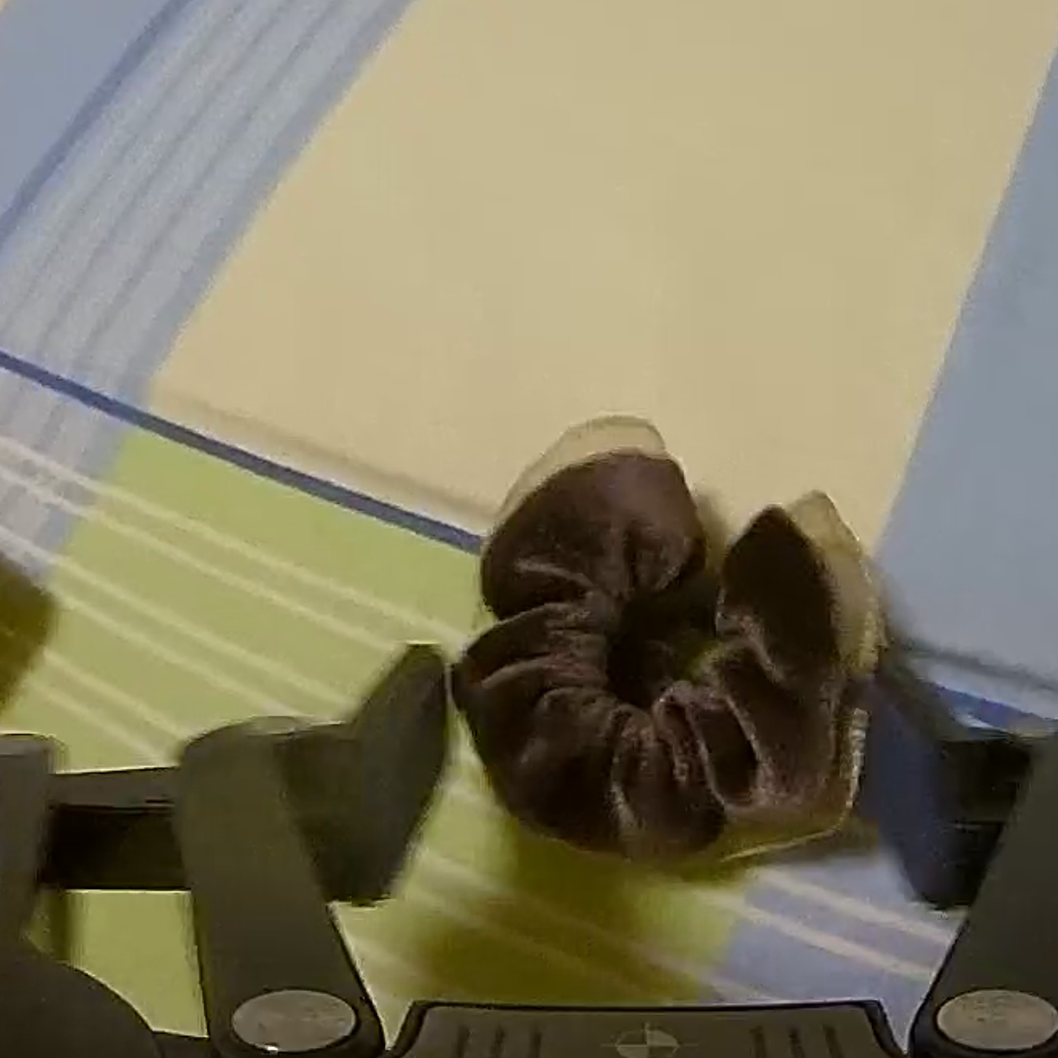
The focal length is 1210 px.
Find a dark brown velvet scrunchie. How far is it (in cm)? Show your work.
Position in the image: (713, 721)
Opposite edges: (623, 854), (703, 523)
Size in pixels = sqrt((703 - 623)**2 + (854 - 523)**2) = 341 px
Real size ~ 4.2 cm
Depth = focal length * real size / size in pixels = 1210 * 4.2 / 341 = 14.9 cm
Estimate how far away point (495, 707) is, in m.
0.136
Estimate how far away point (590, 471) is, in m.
0.146
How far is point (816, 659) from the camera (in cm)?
13.4
